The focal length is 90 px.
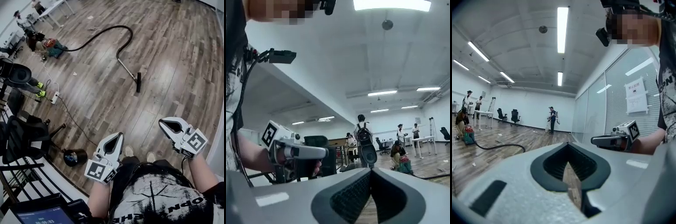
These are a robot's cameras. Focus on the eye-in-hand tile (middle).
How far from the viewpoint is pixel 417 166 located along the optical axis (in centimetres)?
178.1

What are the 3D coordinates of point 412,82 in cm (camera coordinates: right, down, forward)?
(353.2, -161.8, 363.6)

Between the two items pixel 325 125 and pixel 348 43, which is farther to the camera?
pixel 325 125

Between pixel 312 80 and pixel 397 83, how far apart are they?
3.827 m

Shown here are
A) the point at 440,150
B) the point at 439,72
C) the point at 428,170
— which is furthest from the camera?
the point at 439,72

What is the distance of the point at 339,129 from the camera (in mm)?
5959

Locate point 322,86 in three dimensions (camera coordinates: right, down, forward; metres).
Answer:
(-0.456, -0.745, 2.853)

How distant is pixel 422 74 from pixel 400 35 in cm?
231.1

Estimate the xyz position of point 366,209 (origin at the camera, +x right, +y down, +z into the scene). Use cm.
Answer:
(28.3, 140.9, 92.4)

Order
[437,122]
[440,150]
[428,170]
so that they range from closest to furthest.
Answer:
[428,170] < [440,150] < [437,122]

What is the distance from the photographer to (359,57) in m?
2.988

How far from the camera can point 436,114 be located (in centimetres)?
376.4

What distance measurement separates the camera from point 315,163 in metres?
0.242

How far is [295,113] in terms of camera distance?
6.516 meters

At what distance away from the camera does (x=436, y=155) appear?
190.7 cm

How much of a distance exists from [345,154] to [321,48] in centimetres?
384.0

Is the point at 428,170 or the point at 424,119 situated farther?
the point at 424,119

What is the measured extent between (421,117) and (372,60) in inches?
189.51

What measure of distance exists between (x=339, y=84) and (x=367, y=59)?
5.521 ft

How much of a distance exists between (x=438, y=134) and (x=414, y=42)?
5567 millimetres

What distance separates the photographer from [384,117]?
5437 mm

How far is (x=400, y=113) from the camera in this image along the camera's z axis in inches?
200.52
